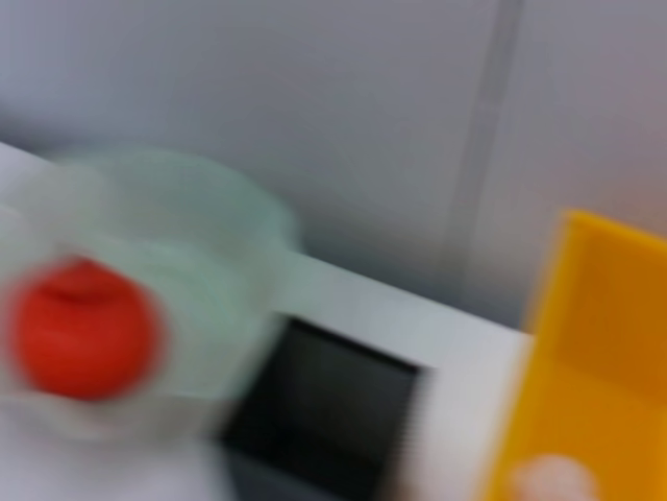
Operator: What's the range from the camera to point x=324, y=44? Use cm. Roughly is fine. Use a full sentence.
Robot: The distance between the lens and point x=324, y=44 is 37 cm.
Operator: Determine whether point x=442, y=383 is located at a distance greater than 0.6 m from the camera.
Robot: no
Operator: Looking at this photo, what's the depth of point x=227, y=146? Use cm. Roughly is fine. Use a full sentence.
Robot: Point x=227, y=146 appears at a camera distance of 46 cm.
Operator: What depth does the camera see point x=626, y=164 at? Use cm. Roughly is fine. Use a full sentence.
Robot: The camera is separated from point x=626, y=164 by 35 cm.
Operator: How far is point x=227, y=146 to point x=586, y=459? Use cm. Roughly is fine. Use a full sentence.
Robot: Going straight from point x=227, y=146 to point x=586, y=459 covers 31 cm.
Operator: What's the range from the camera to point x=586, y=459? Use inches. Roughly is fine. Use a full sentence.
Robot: Measured from the camera, point x=586, y=459 is 14 in away.
